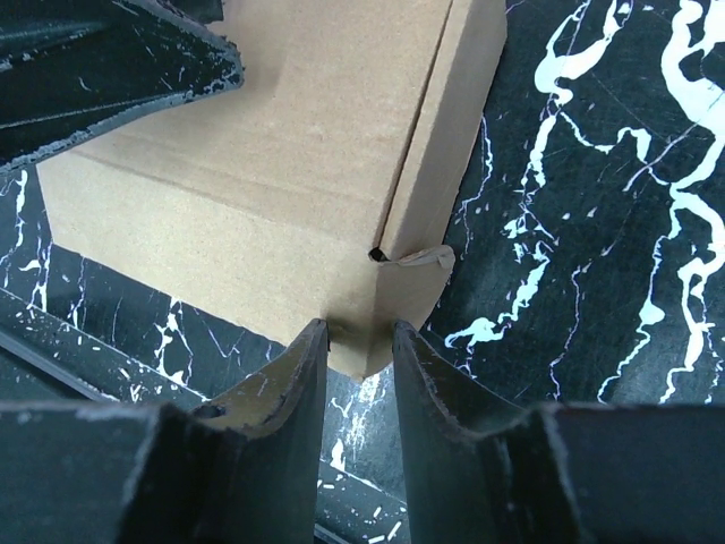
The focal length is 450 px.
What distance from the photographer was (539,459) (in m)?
0.037

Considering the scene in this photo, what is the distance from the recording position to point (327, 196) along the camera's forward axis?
0.136m

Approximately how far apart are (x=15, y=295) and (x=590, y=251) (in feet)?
1.150

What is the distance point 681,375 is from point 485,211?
8.6 centimetres

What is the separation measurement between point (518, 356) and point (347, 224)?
8.4 centimetres

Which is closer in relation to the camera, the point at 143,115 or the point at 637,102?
the point at 143,115

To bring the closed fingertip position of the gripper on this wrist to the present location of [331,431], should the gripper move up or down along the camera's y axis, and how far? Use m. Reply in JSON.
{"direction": "down", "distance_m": 0.049}

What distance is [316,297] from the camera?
14.7 cm

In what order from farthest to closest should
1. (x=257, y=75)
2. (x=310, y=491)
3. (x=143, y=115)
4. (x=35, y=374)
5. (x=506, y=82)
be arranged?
(x=35, y=374) → (x=506, y=82) → (x=257, y=75) → (x=143, y=115) → (x=310, y=491)

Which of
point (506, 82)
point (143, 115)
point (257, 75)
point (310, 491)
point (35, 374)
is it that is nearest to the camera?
point (310, 491)

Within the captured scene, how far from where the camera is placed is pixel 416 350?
113mm

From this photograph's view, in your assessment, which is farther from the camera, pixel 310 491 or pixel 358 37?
pixel 358 37

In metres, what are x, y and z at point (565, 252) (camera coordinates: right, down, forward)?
(0.072, -0.009, 0.159)

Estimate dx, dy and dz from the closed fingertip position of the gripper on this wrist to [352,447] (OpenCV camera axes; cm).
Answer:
(-0.4, 5.5, 4.3)

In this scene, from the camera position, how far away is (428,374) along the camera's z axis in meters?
0.097

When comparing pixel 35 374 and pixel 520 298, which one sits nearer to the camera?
pixel 520 298

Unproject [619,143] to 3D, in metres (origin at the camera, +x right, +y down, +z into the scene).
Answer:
(0.088, -0.046, 0.153)

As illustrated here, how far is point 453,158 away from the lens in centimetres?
14.9

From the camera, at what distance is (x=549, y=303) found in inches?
6.34

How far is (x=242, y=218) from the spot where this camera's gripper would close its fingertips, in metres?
0.056

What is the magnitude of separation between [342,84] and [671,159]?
0.111 m

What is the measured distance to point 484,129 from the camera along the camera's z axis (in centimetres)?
17.2

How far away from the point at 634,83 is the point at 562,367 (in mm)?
102

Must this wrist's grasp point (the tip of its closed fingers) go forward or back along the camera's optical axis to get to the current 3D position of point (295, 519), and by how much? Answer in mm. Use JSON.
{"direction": "back", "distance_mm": 68}

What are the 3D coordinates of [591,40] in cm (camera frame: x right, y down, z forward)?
(8.0, -8.5, 15.7)

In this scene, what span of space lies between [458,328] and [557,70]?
0.337ft

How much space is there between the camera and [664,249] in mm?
147
